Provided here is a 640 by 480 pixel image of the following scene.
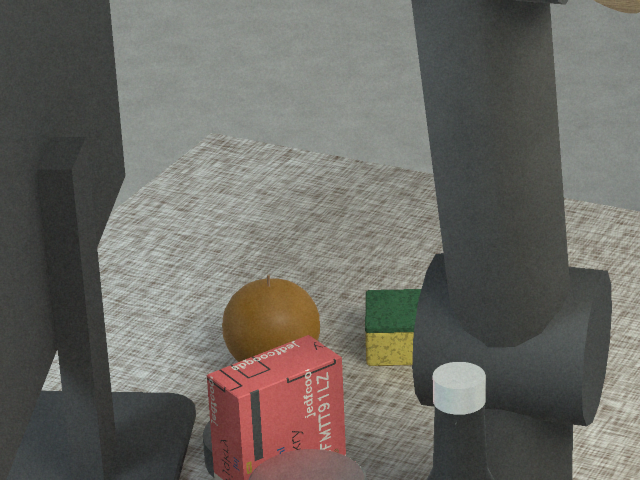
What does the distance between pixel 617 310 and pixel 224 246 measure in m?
0.379

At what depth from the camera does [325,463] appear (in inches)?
58.03

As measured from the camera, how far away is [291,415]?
1505 mm

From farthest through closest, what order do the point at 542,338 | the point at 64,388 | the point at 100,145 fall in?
the point at 100,145
the point at 64,388
the point at 542,338

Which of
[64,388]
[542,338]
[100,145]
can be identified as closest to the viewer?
[542,338]

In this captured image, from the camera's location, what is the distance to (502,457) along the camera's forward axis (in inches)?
59.18

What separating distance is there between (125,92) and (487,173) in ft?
10.299

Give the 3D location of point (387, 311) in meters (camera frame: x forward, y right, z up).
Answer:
(1.844, 0.057, -0.060)

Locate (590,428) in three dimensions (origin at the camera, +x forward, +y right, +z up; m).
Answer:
(1.742, 0.216, -0.151)

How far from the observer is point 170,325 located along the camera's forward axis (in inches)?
75.43

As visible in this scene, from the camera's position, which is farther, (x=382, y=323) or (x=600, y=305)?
(x=382, y=323)

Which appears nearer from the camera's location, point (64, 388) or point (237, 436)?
point (237, 436)

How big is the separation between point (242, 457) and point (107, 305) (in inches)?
19.25

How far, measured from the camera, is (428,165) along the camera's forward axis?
13.358 feet

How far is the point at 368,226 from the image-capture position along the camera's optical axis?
206.8 centimetres

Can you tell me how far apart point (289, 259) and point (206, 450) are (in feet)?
1.159

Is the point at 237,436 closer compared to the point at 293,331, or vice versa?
the point at 237,436

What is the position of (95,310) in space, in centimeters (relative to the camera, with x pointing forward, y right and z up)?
(164.2, -16.9, -5.3)

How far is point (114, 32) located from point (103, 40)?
116.12 inches

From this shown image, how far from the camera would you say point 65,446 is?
5.680 ft

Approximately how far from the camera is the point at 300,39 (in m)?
4.641

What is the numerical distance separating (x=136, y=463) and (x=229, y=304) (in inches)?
7.06

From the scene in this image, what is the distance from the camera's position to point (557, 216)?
139.5 cm
